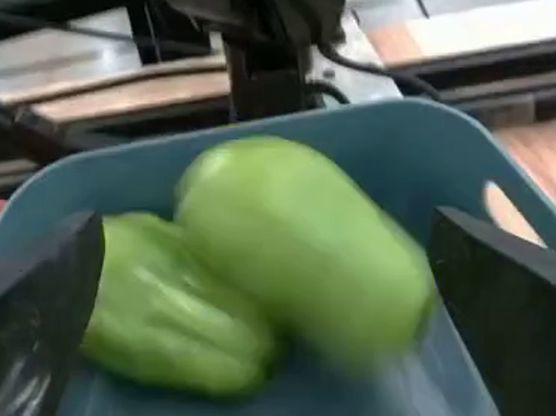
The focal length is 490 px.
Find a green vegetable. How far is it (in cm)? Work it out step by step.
Position in the image: (290, 233)
Endpoints: (199, 158), (419, 332)
Size in the image = √((419 − 199)² + (332 − 158)²) = 280 px
True size ≈ 10.3 cm
Distance = focal length × true size ÷ size in the image = 490 × 10.3 ÷ 280 = 18.0 cm
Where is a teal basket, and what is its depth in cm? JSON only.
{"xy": [420, 155], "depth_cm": 22.1}
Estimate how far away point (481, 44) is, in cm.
40.3
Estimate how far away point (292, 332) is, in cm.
19.1
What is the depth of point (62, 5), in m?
0.56
